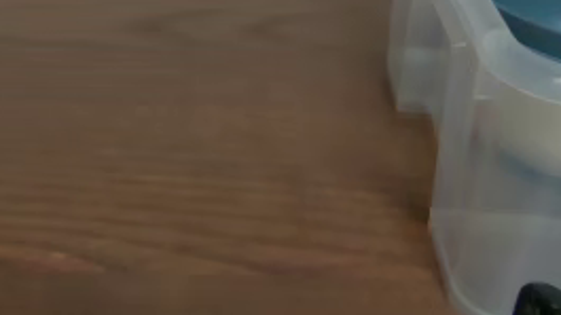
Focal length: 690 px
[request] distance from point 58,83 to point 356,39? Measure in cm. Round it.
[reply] 23 cm
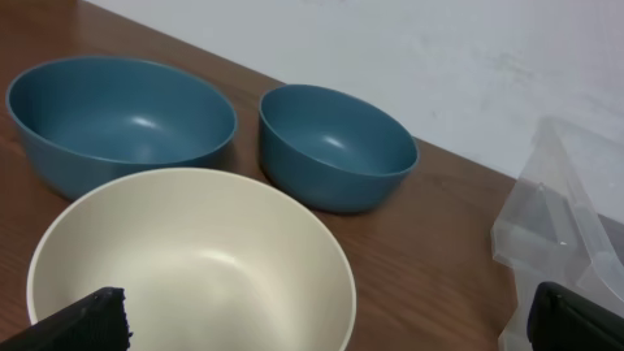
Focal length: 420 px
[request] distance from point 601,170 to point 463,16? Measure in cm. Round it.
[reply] 24 cm
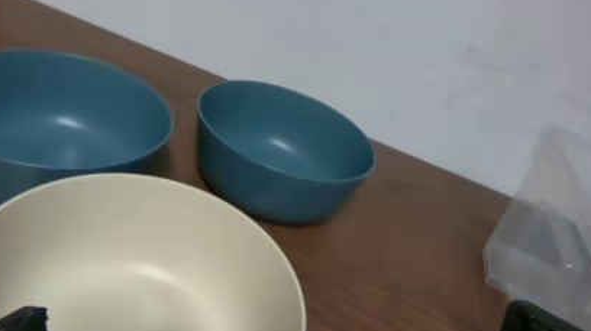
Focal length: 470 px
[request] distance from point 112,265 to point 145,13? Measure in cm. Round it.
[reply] 42 cm
